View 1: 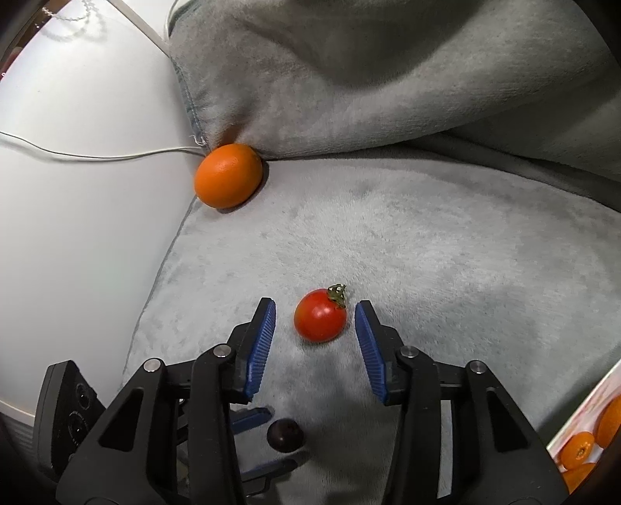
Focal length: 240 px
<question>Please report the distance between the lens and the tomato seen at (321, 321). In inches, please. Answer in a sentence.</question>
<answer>The tomato seen at (321, 321) has a depth from the camera of 5.1 inches.</answer>
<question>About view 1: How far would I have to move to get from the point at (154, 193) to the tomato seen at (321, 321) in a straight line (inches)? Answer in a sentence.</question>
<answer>The distance from the point at (154, 193) to the tomato seen at (321, 321) is 10.7 inches.</answer>
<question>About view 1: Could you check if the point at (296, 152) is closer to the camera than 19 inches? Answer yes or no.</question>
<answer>Yes.</answer>
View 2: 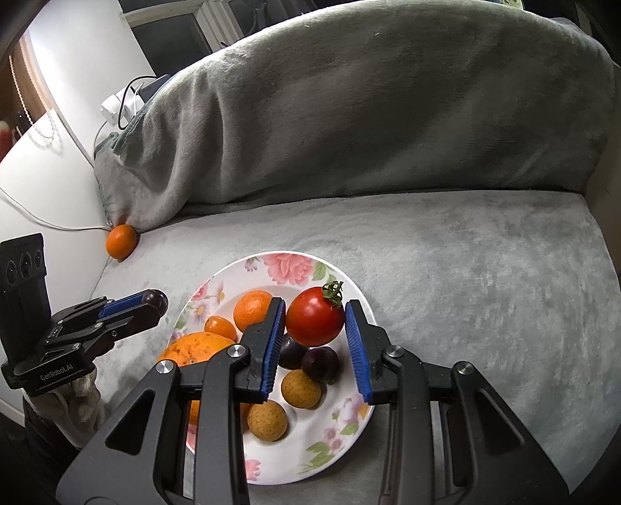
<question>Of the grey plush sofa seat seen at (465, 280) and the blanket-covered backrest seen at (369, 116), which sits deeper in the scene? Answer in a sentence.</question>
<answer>Comparing how far the grey plush sofa seat seen at (465, 280) and the blanket-covered backrest seen at (369, 116) are from the camera, the farther is the blanket-covered backrest.</answer>
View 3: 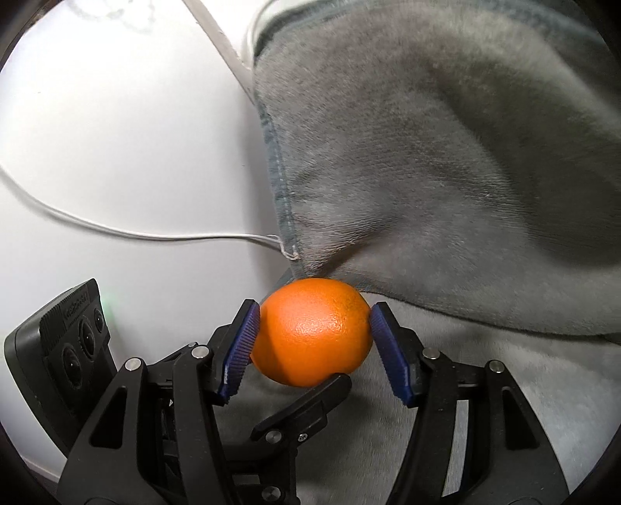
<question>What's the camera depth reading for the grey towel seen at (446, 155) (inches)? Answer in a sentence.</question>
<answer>Along the camera's viewing axis, the grey towel seen at (446, 155) is 3.8 inches out.</answer>
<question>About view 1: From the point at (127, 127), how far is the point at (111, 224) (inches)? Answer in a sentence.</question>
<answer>The point at (127, 127) and the point at (111, 224) sit about 4.8 inches from each other.</answer>
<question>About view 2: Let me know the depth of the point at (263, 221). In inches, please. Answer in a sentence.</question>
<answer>The point at (263, 221) appears at a camera distance of 11.0 inches.</answer>
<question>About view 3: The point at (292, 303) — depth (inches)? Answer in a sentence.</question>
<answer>The distance between the lens and the point at (292, 303) is 4.6 inches.</answer>
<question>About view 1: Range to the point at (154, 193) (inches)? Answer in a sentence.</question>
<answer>The point at (154, 193) lies at roughly 10.2 inches from the camera.</answer>
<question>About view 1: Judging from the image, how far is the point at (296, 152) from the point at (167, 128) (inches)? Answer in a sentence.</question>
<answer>A straight line from the point at (296, 152) to the point at (167, 128) would be 7.4 inches long.</answer>
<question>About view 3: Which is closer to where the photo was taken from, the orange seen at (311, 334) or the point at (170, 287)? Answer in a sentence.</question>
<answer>When the orange seen at (311, 334) and the point at (170, 287) are compared by distance to the camera, the closer is the orange seen at (311, 334).</answer>
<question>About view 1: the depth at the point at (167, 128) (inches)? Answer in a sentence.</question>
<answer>The camera sees the point at (167, 128) at a depth of 9.6 inches.</answer>
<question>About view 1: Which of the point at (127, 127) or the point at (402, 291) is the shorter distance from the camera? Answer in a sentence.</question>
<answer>Looking at the point at (127, 127) and the point at (402, 291), the camera sits closer to the point at (402, 291).</answer>
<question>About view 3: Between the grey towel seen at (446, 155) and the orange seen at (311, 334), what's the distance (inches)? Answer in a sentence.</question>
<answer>The distance separating the grey towel seen at (446, 155) and the orange seen at (311, 334) is roughly 4.2 inches.</answer>
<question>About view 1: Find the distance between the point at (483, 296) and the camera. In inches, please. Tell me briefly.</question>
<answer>The depth of the point at (483, 296) is 4.3 inches.</answer>
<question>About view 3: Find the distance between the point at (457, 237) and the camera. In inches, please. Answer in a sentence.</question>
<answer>In camera coordinates, the point at (457, 237) has a depth of 4.6 inches.</answer>
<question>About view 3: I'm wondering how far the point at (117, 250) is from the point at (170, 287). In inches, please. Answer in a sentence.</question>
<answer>As the crow flies, the point at (170, 287) to the point at (117, 250) is 2.2 inches.</answer>
